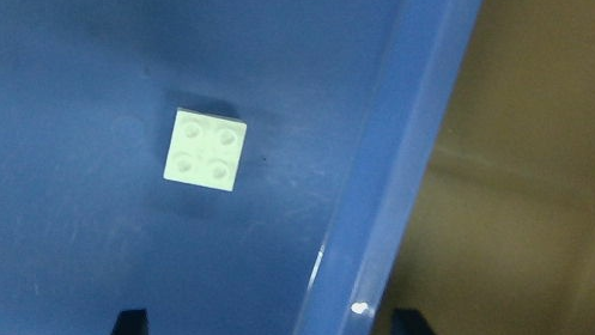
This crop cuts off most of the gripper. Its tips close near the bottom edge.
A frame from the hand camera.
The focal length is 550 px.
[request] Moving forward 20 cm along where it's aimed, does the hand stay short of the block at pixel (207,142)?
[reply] Nope.
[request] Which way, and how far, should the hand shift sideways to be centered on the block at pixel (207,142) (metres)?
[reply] Just about 0.023 m left.
